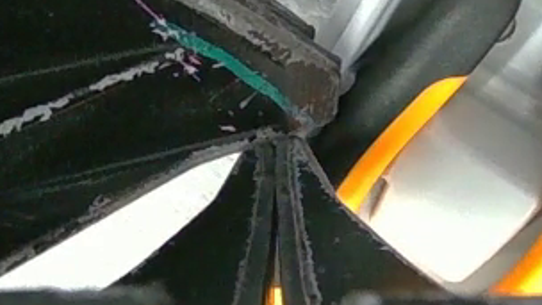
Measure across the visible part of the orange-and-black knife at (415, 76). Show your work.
Real span ≈ 1.7 cm
Endpoints: (374, 41), (445, 101)
Span in pixels = √((445 - 374)² + (101 - 41)²) = 93 px
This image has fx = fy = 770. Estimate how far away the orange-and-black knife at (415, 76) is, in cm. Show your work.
Distance = focal length × real span / span in pixels = 770 × 1.7 / 93 = 14.1 cm
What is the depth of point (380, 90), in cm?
13.8
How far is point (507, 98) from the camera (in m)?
0.157
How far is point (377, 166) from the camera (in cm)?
14.1
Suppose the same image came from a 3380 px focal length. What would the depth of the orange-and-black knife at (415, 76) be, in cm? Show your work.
Distance = focal length × real span / span in pixels = 3380 × 1.7 / 93 = 61.8 cm
